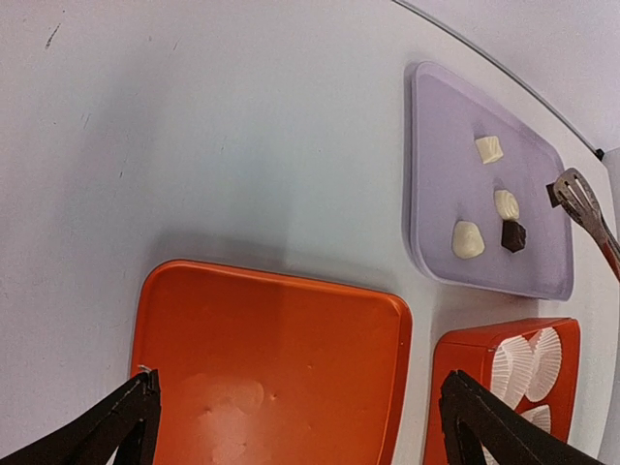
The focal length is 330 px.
Along the camera's viewing axis, pixel x=96, y=220 is 17 centimeters out.
In this image, the depth of pixel x=415, y=416 is roughly 23 centimeters.
The estimated distance from pixel x=415, y=416 to pixel x=519, y=156 is 32 centimeters.
Pixel x=261, y=102 is at a depth of 23 centimeters.
Of pixel x=519, y=156 and pixel x=386, y=88, the one sitting further away is pixel x=519, y=156.
The range from the camera to pixel x=460, y=297 is 26 centimeters.
